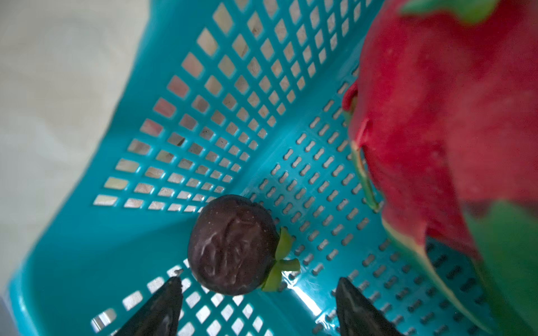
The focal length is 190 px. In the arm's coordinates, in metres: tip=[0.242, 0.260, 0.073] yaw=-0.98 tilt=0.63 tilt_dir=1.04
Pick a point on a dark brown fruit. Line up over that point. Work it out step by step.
Dark brown fruit: pixel (233, 245)
Where the gripper would land: (275, 264)
Error right in the picture: about -0.020 m
Error up in the picture: about 0.015 m
Picture right, in the arm's axes = (cos(yaw), sin(yaw)) = (cos(-0.98), sin(-0.98)) = (0.557, -0.830)
Picture up, in the arm's axes = (-sin(yaw), cos(yaw)) = (0.830, 0.557)
Move = error right * picture right + error up * picture up = -0.020 * (0.557, -0.830) + 0.015 * (0.830, 0.557) = (0.001, 0.025) m
New position = tip + move = (0.242, 0.260) + (0.001, 0.025) = (0.243, 0.285) m
Distance to move = sqrt(0.001^2 + 0.025^2) = 0.025 m
Lined up before the move (within 0.02 m)? 0.025 >= 0.02, so no
